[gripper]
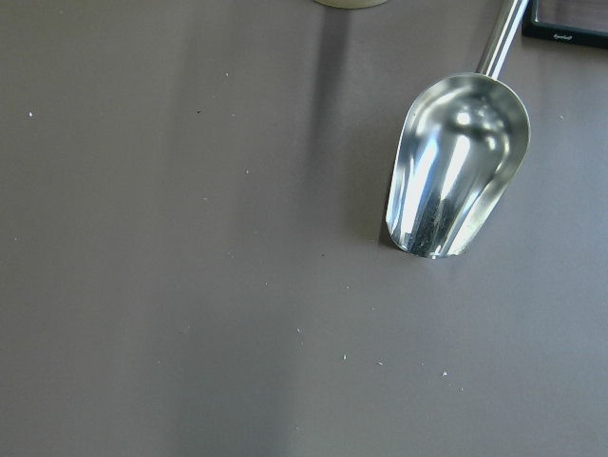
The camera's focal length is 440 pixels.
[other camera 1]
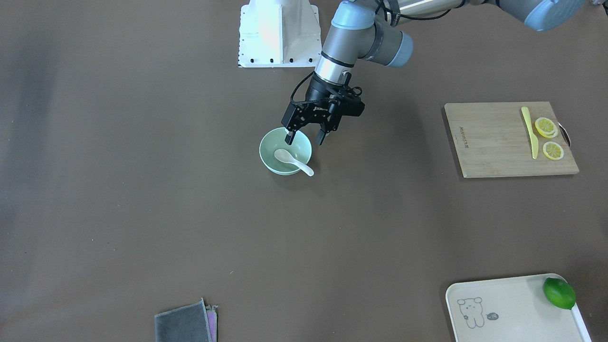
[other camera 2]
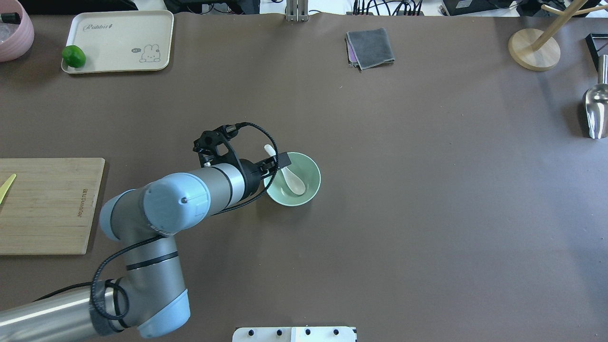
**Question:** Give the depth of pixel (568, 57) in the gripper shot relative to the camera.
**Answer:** Approximately 39.9 centimetres

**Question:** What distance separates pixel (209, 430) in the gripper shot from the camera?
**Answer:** Approximately 34.6 centimetres

